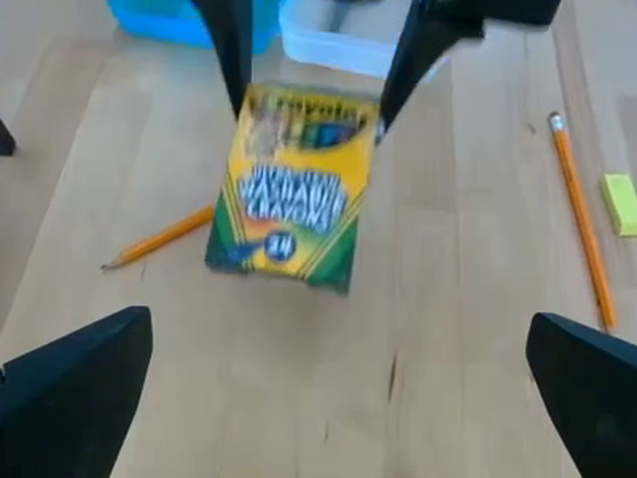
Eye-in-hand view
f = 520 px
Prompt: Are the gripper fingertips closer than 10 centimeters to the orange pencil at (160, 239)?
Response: No.

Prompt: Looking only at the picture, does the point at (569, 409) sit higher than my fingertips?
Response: No.

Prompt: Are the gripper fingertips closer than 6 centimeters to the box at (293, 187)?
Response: No.

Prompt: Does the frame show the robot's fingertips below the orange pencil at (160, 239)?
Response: Yes.

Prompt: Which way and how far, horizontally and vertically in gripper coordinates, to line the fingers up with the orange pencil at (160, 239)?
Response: Left: 9.9 centimeters, down: 5.6 centimeters.

